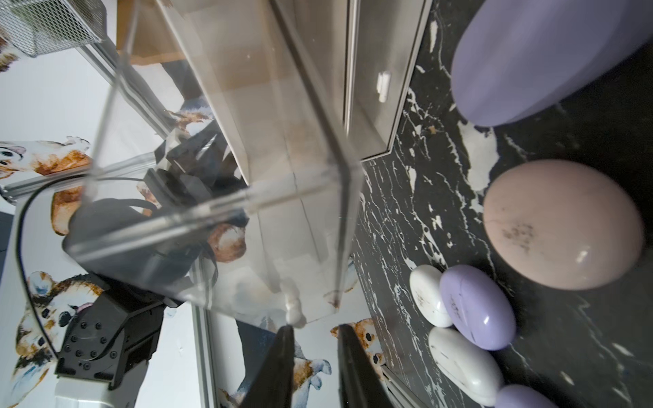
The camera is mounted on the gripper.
Q: Left/right offset of the bluetooth earphones at [562, 225] with respect to the end effector? Tell me briefly.
A: Approximately 8.9 cm to the right.
Q: In the gripper's camera frame: up or down to point at the bluetooth earphones at [562, 225]? Tell me briefly.
A: Up, as the camera sees it.
Q: How far does the hand need to go straight ahead to be even with the bluetooth earphones at [562, 225]? Answer in a sentence.
A: It's 0.9 cm.
